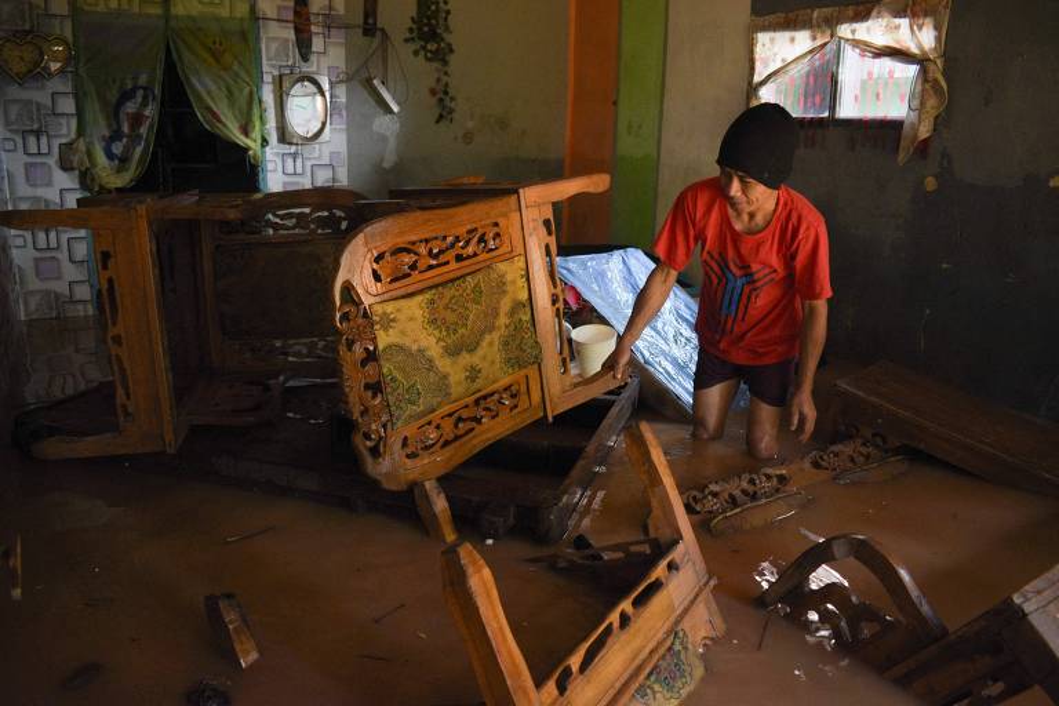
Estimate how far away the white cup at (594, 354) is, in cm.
464.8
